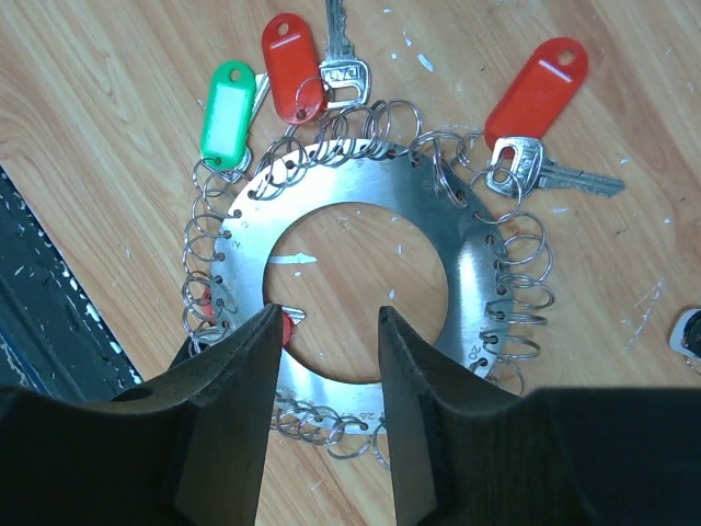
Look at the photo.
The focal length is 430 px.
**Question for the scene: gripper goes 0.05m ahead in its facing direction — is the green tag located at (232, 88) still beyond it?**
yep

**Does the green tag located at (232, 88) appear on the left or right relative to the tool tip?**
left

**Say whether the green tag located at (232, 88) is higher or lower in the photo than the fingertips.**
higher

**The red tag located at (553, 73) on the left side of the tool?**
nope

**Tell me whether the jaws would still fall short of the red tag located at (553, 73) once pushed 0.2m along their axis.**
nope

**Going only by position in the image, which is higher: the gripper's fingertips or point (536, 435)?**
the gripper's fingertips

